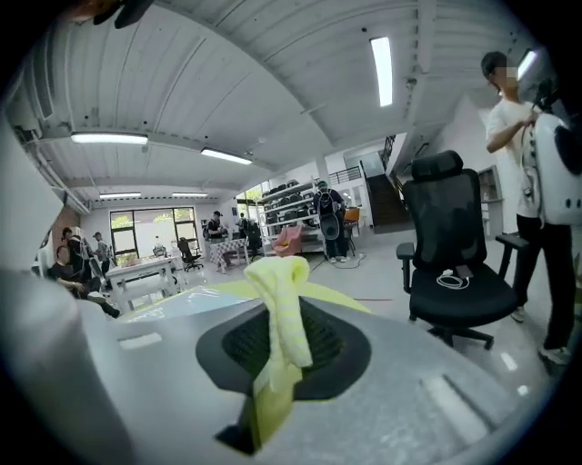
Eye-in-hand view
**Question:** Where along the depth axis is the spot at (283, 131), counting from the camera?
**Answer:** Along the camera's viewing axis, the spot at (283, 131) is 2.48 meters out.

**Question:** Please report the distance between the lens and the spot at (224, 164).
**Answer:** The range from the camera to the spot at (224, 164) is 3.27 meters.

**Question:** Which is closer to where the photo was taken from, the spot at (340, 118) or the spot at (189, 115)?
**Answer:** The spot at (340, 118) and the spot at (189, 115) differ in depth, and the closer of them is the spot at (189, 115).

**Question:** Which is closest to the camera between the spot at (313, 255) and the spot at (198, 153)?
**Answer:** Comparing the spot at (313, 255) with the spot at (198, 153), the nearer to the camera is the spot at (198, 153).

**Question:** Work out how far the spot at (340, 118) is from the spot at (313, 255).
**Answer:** Measured point to point, the spot at (340, 118) and the spot at (313, 255) are 3.18 meters apart.

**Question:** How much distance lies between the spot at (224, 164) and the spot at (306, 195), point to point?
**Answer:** distance from the spot at (224, 164) to the spot at (306, 195) is roughly 2.33 meters

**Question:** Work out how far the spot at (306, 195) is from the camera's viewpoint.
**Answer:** The spot at (306, 195) has a depth from the camera of 3.33 meters.

